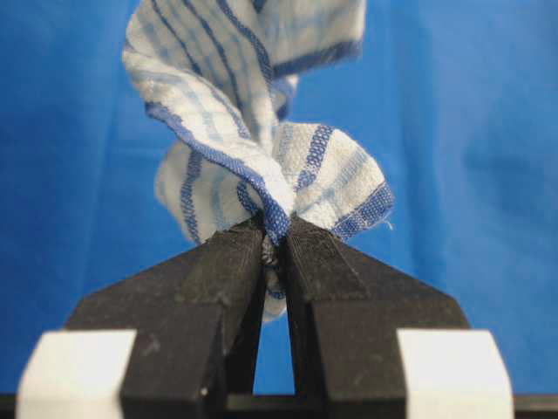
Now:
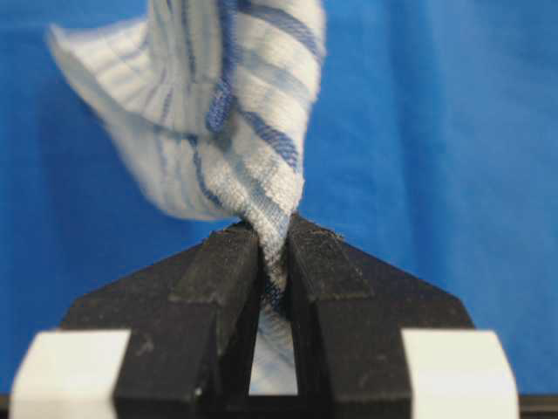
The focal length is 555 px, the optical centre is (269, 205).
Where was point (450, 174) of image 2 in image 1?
[449, 279]
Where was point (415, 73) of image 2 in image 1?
[425, 205]
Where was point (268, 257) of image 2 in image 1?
moved
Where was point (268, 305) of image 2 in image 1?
moved
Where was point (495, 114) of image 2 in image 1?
[484, 239]
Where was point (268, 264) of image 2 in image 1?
moved
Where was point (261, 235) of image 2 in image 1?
moved
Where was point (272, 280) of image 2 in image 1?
moved
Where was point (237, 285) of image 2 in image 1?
on the gripper
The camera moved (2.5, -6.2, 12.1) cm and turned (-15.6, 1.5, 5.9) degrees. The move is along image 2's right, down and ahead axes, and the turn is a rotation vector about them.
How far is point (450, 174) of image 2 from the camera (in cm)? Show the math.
Match in image 1: (449, 279)
Lens distortion: small
With the camera's turn undone = (449, 279) rotated by (15.6, -1.5, -5.9) degrees = (433, 109)
Disparity in y = 109 - 174 = -65 px
Pixels from centre = 109 - 205 = -96 px
Depth = (focal length * move down - pixels from centre * move ahead) / disparity = (555 * (-6.2) - (-96) * 12.1) / (-65) = (-3441 - (-1161.6)) / (-65) = -2279.4 / (-65) = 35.1 cm
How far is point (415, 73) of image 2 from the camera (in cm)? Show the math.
Match in image 1: (425, 205)
Lens distortion: small
With the camera's turn undone = (425, 205) rotated by (15.6, -1.5, -5.9) degrees = (407, 35)
Disparity in y = 35 - 73 = -38 px
Pixels from centre = 35 - 205 = -170 px
Depth = (focal length * move down - pixels from centre * move ahead) / disparity = (555 * (-6.2) - (-170) * 12.1) / (-38) = (-3441 - (-2057)) / (-38) = -1384 / (-38) = 36.4 cm
